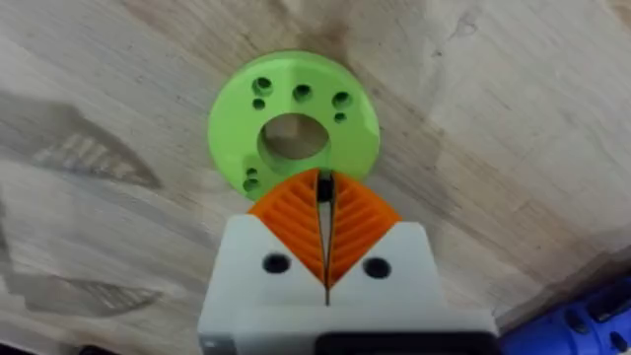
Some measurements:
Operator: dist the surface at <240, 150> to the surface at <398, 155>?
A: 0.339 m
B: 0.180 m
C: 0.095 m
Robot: C
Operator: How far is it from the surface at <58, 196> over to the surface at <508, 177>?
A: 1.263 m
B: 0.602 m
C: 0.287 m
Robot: C
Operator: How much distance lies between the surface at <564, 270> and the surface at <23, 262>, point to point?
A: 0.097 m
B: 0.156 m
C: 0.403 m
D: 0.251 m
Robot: C
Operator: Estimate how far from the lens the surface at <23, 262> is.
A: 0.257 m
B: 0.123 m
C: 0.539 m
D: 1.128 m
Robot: A
